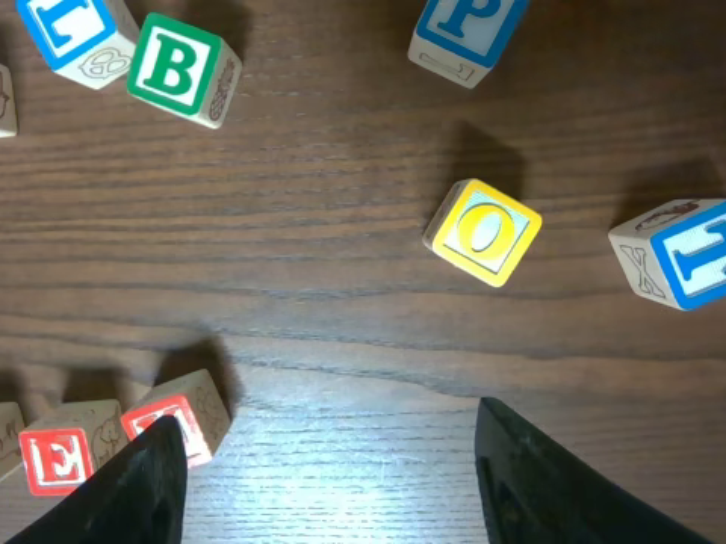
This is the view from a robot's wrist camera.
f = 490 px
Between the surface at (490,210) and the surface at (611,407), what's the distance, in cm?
10.9

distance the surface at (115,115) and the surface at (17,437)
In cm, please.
15.7

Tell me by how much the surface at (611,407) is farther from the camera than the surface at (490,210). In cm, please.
4.2

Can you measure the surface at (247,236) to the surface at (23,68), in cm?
12.3

